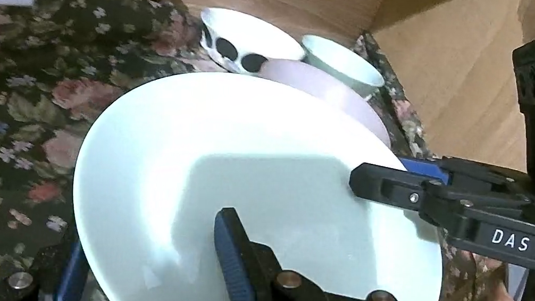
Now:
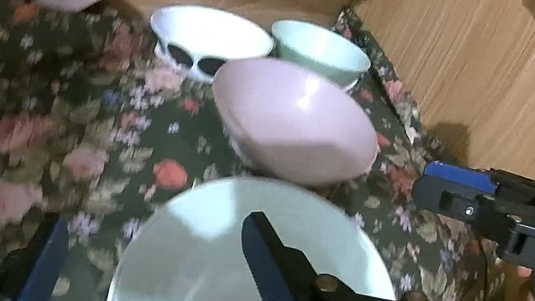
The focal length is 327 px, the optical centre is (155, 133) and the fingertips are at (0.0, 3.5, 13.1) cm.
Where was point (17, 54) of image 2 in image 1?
[90, 22]
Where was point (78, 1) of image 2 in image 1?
out of view
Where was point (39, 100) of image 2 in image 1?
[98, 69]
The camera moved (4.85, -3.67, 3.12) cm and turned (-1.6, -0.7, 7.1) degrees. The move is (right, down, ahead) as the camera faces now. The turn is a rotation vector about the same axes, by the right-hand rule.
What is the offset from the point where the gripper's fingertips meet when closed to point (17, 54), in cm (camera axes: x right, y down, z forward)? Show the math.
In image 1: (90, 22)
Lens distortion: too large to triangulate
Depth ≈ 26.7 cm
Right of the camera ≈ -12.3 cm
Down from the camera ≈ -7.1 cm
From the fingertips = (right, down, depth) - fingertips = (-12.3, -7.1, 26.7) - (0.0, 3.5, 13.1) = (-12.3, -10.6, 13.6) cm
Between the fingers? no
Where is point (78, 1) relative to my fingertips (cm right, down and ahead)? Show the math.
In image 1: out of view, so can't triangulate
Depth ≈ 30.3 cm
Right of the camera ≈ -7.8 cm
Down from the camera ≈ -13.3 cm
From the fingertips = (right, down, depth) - fingertips = (-7.8, -13.3, 30.3) - (0.0, 3.5, 13.1) = (-7.8, -16.8, 17.2) cm
Between the fingers? no
